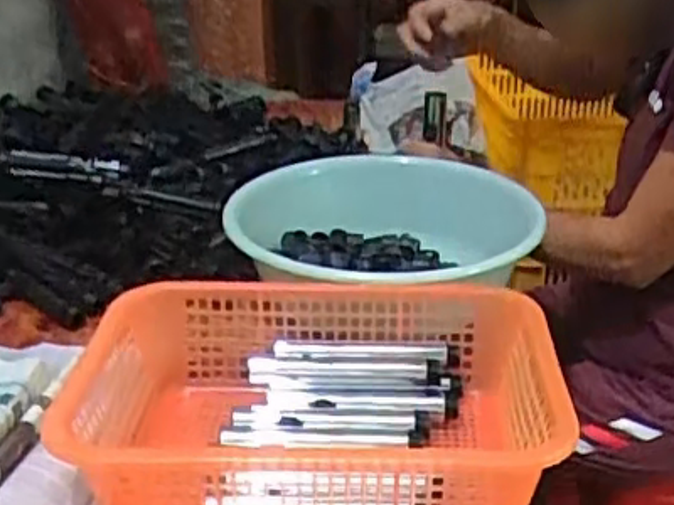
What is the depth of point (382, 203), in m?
0.866
